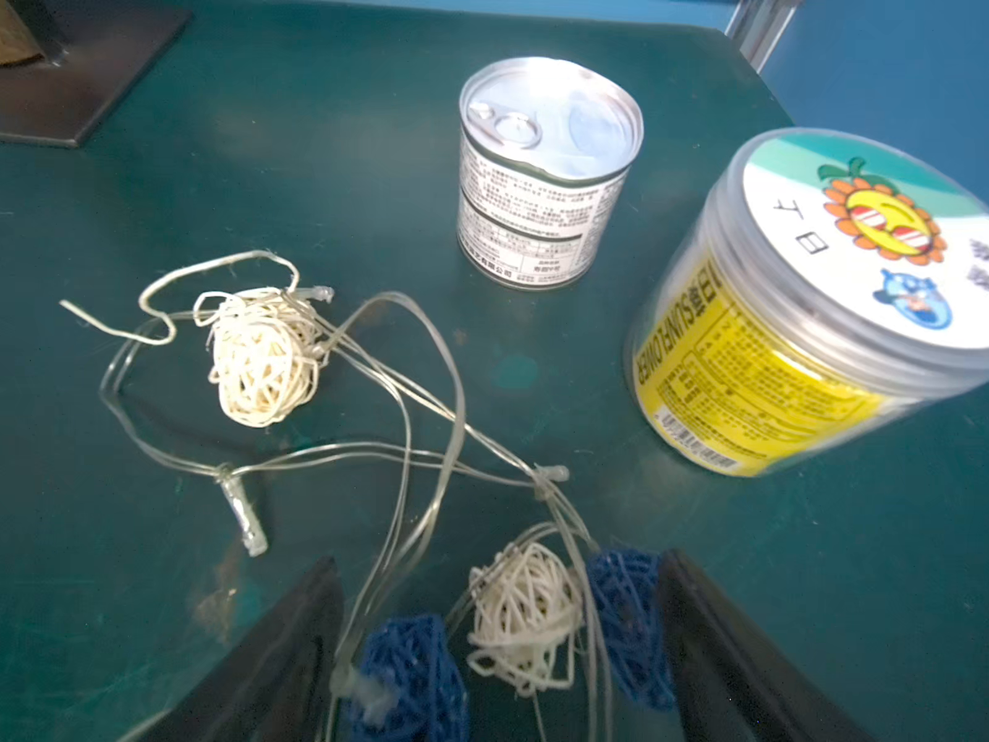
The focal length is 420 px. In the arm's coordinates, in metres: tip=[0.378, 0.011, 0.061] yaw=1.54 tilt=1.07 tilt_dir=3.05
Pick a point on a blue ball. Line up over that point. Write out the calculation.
Blue ball: at (413, 637)
Where the gripper would land: (496, 604)
Error right in the image ≈ -0.023 m
Error up in the image ≈ -0.009 m
Image right, in the arm's axes = (cos(yaw), sin(yaw)) = (cos(1.54), sin(1.54)) = (0.031, 1.000)
Image up, in the arm's axes = (-sin(yaw), cos(yaw)) = (-1.000, 0.031)
Move = error right * image right + error up * image up = -0.023 * (0.031, 1.000) + (-0.009) * (-1.000, 0.031) = (0.008, -0.023) m
New position = tip + move = (0.378, 0.011) + (0.008, -0.023) = (0.386, -0.012) m
Length of the move = sqrt(0.008^2 + (-0.023)^2) = 0.024 m
Already lined up (within 0.02 m)? 0.024 >= 0.02, so no
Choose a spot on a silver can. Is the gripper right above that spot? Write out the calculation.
Silver can: at (549, 122)
Where the gripper would land: (496, 604)
Error right in the image ≈ 0.016 m
Error up in the image ≈ 0.165 m
Image right, in the arm's axes = (cos(yaw), sin(yaw)) = (cos(1.54), sin(1.54)) = (0.031, 1.000)
Image up, in the arm's axes = (-sin(yaw), cos(yaw)) = (-1.000, 0.031)
Move = error right * image right + error up * image up = 0.016 * (0.031, 1.000) + 0.165 * (-1.000, 0.031) = (-0.165, 0.021) m
New position = tip + move = (0.378, 0.011) + (-0.165, 0.021) = (0.213, 0.032) m
Length of the move = sqrt((-0.165)^2 + 0.021^2) = 0.166 m
Lined up (within 0.02 m)? 0.166 >= 0.02, so no
